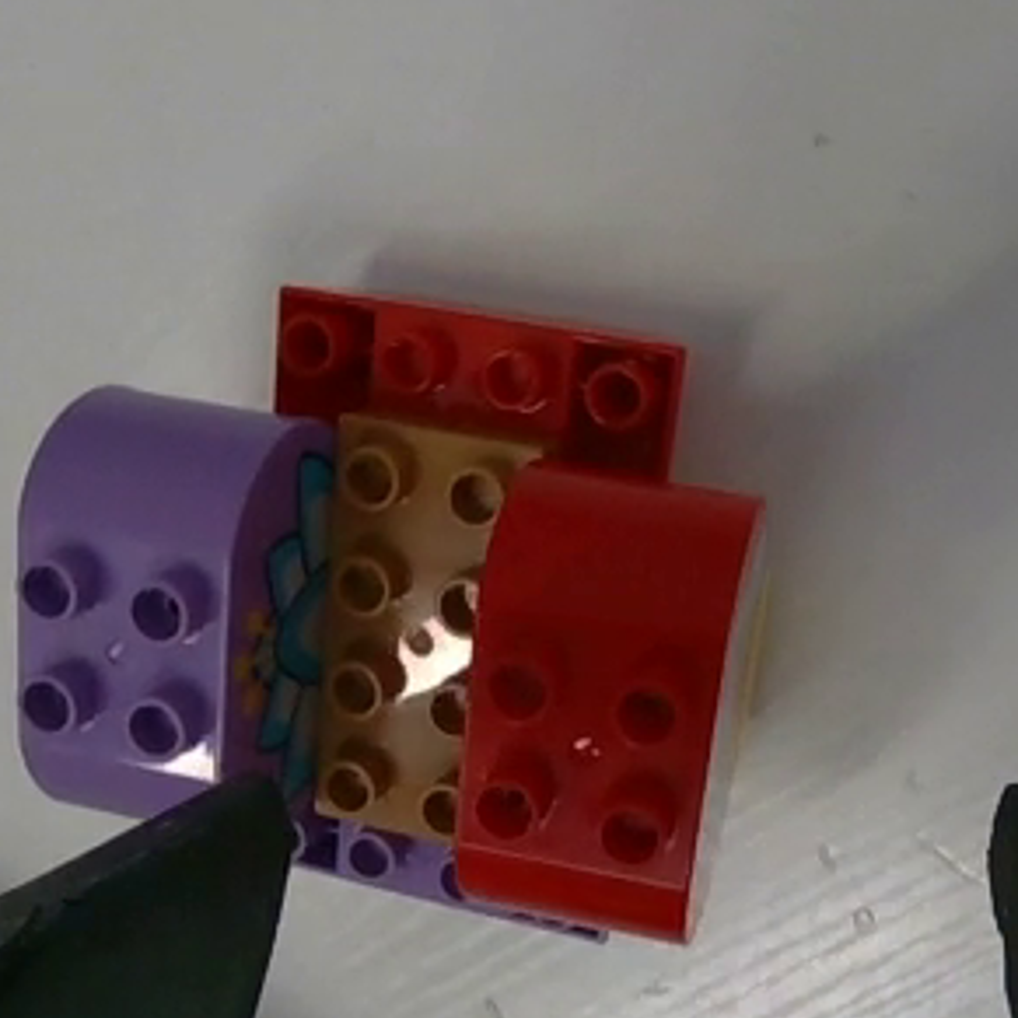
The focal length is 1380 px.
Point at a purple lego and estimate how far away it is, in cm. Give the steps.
Location: (169, 512)
Edges: (18, 597), (318, 613)
Span in the image = √((318 − 18)² + (613 − 597)²) = 300 px
Actual span ≈ 3.9 cm
Distance from the camera = focal length × actual span / span in the image = 1380 × 3.9 / 300 = 17.9 cm
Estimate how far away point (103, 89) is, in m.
0.22
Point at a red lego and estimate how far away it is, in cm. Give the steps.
Location: (620, 606)
Edges: (568, 917), (640, 485)
Span in the image = √((640 − 568)² + (917 − 485)²) = 438 px
Actual span ≈ 5.7 cm
Distance from the camera = focal length × actual span / span in the image = 1380 × 5.7 / 438 = 18.0 cm
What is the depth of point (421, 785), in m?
0.21
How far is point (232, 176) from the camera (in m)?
0.22
